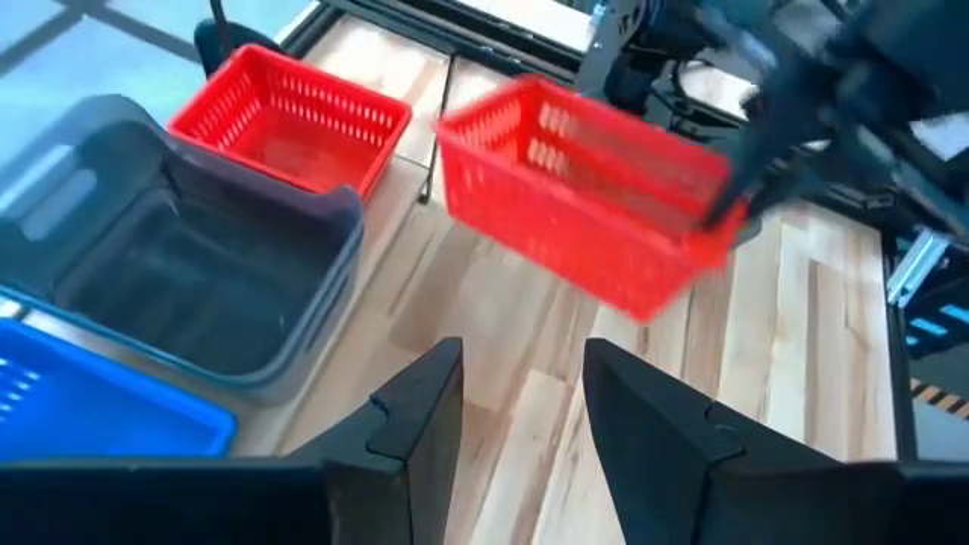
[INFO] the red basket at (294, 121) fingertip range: 44.1 cm.
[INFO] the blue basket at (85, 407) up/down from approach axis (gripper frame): Down: 13.6 cm.
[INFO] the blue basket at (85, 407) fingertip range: 35.5 cm.
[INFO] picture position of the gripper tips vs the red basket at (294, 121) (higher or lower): Lower.
